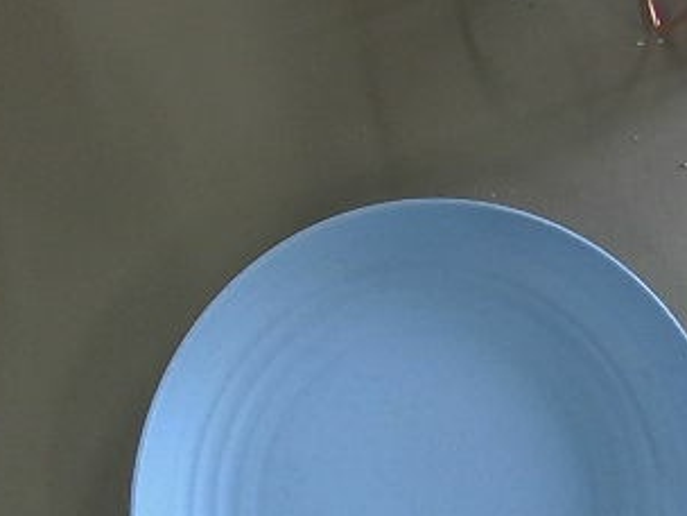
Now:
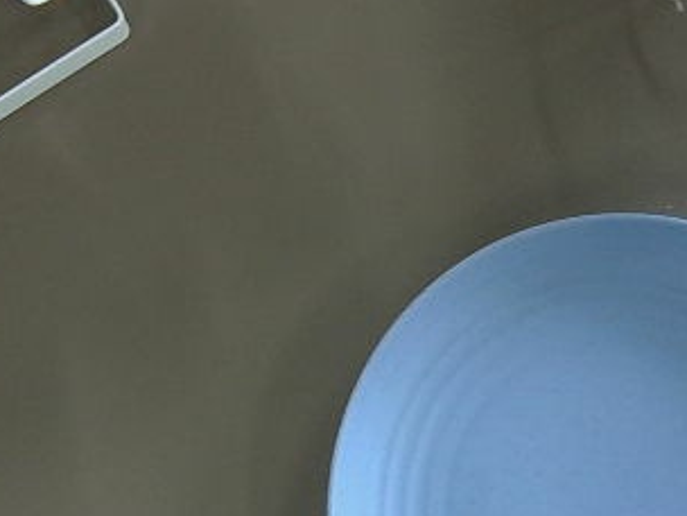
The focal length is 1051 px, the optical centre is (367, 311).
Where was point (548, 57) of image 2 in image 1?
[377, 36]
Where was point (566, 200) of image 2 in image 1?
[391, 183]
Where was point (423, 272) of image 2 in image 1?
[242, 252]
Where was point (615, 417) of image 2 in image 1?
[433, 405]
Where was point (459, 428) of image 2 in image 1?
[275, 415]
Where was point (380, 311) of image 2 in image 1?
[196, 291]
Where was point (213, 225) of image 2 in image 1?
[16, 193]
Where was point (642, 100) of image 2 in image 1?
[470, 86]
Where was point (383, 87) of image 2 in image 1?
[205, 56]
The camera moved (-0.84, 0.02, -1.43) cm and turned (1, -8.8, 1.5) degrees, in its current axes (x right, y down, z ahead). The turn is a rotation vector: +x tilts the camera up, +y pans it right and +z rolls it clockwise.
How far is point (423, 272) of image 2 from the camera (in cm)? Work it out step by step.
Same point in image 1: (242, 252)
Lens distortion: small
Without the rotation = (242, 252) rotated by (-1, 8.8, -1.5) degrees = (403, 272)
Parallax in x = 403 - 423 = -20 px
Pixels from centre = 403 - 367 = 36 px
Depth = (focal length * move right - pixels from centre * move ahead) / parallax = (1051 * (-0.84) - 36 * (-1.43)) / (-20) = (-882.84 - (-51.48)) / (-20) = -831.36 / (-20) = 41.6 cm
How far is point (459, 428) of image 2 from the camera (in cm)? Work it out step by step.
Same point in image 1: (275, 415)
Lens distortion: small
Without the rotation = (275, 415) rotated by (-1, 8.8, -1.5) degrees = (440, 434)
Parallax in x = 440 - 459 = -19 px
Pixels from centre = 440 - 367 = 73 px
Depth = (focal length * move right - pixels from centre * move ahead) / parallax = (1051 * (-0.84) - 73 * (-1.43)) / (-19) = (-882.84 - (-104.39)) / (-19) = -778.45 / (-19) = 41.0 cm
